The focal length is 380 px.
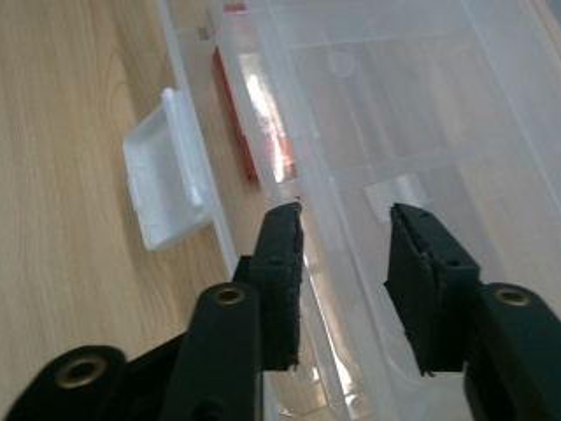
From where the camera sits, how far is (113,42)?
296mm

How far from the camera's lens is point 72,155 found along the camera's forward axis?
0.265 m

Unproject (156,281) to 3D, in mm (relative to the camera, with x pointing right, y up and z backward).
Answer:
(-78, -46, -251)

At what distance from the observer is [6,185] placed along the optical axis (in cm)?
25.2

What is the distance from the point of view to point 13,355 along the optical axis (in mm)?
224

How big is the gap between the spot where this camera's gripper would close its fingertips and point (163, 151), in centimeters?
13.0

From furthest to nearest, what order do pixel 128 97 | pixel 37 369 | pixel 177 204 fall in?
pixel 128 97
pixel 37 369
pixel 177 204

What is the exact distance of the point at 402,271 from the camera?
92 millimetres

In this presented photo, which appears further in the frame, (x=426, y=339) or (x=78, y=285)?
(x=78, y=285)

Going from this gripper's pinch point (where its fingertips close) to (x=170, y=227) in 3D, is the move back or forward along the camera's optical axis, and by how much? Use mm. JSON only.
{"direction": "forward", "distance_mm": 84}

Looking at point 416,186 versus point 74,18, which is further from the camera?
point 74,18

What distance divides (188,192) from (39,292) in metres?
0.132

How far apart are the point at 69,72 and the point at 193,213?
0.587 feet

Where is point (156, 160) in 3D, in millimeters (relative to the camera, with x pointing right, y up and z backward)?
(-66, 27, -211)

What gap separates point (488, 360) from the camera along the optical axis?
6.6cm

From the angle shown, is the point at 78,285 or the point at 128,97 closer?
the point at 78,285

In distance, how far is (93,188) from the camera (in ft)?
0.856

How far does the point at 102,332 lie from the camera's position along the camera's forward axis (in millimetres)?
236

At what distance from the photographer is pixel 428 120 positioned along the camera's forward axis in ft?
0.795

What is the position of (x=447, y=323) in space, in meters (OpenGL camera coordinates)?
(0.034, -0.023, -0.075)

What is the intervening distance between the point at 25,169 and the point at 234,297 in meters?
0.243

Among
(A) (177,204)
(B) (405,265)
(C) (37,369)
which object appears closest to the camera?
(B) (405,265)

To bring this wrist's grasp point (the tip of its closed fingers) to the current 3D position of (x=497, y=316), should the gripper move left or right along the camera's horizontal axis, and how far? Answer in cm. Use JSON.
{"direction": "right", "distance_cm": 1.9}

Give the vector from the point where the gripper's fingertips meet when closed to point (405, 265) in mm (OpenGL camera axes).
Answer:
(12, -5, 21)

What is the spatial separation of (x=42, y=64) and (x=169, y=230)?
0.590 ft

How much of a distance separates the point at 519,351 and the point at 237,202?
233 mm
